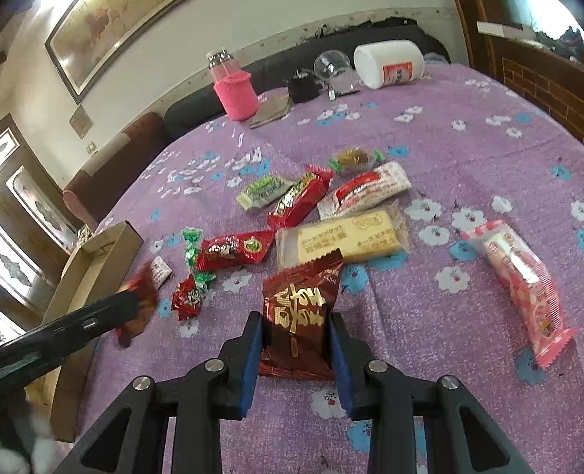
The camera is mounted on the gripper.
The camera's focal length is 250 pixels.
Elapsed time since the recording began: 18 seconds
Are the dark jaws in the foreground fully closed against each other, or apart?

Apart, around a packet

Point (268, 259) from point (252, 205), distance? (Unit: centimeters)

5.8 centimetres.

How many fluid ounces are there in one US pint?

There are 16 US fluid ounces in one US pint.

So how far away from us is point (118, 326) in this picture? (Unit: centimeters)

11.2 centimetres.

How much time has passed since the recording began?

18 seconds

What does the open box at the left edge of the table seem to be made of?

Cardboard or wood

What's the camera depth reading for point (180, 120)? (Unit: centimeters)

141.8 centimetres.

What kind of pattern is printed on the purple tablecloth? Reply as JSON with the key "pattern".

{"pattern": "floral"}

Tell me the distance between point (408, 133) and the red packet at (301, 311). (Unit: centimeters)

23.0 centimetres.

